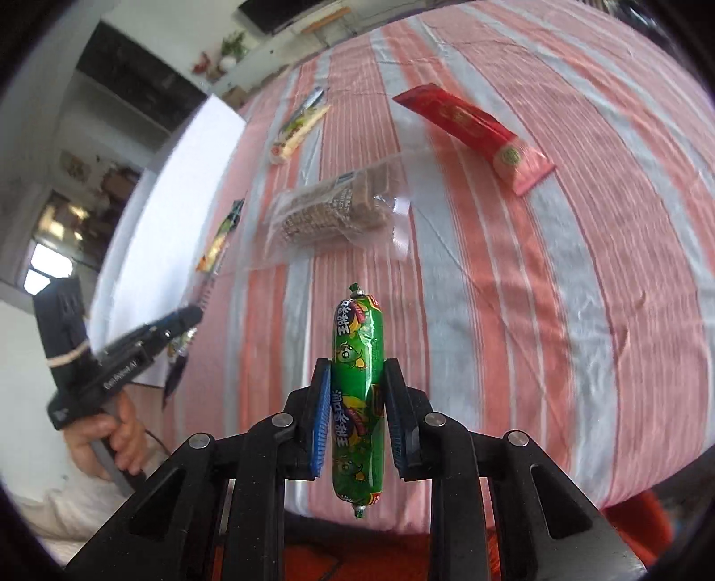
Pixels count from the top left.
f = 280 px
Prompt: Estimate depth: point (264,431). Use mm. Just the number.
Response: 69

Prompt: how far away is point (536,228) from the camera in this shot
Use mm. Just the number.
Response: 144

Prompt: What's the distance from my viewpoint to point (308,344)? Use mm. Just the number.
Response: 201

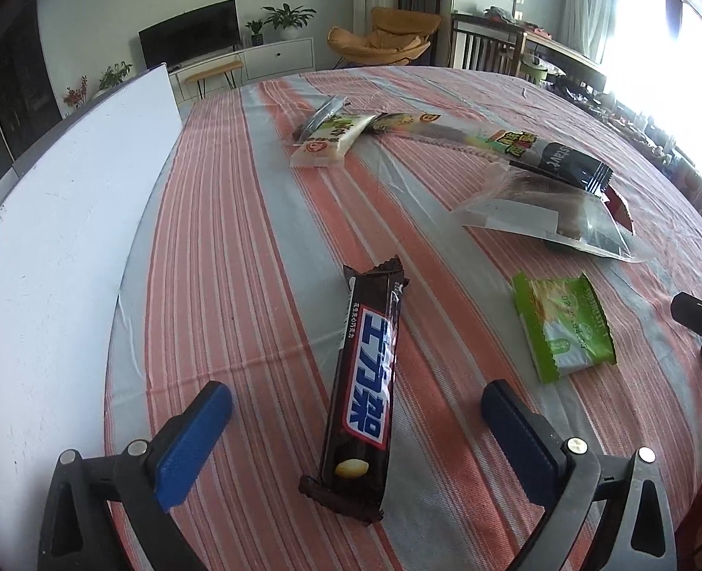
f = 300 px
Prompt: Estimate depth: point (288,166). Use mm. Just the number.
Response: 208

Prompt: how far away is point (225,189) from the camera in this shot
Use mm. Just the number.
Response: 195

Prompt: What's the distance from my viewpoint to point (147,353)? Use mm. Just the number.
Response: 118

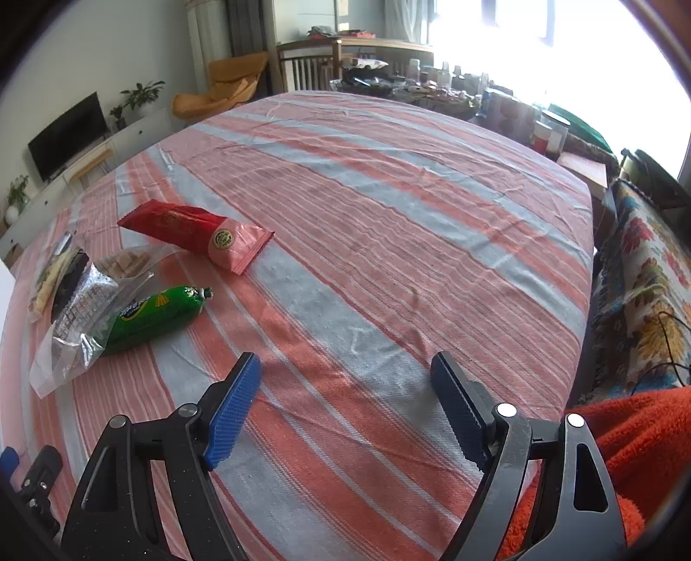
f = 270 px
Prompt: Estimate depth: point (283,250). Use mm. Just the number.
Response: 168

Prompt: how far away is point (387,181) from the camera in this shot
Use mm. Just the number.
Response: 217

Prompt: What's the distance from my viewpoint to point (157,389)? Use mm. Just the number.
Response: 108

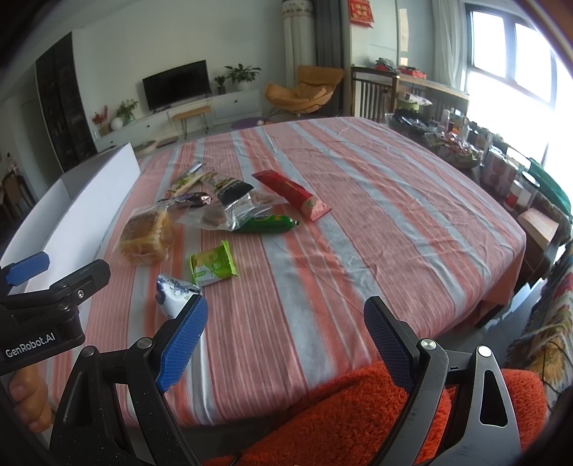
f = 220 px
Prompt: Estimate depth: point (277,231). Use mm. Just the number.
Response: 285

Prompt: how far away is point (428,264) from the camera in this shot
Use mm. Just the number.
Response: 233

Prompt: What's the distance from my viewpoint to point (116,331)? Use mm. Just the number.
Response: 189

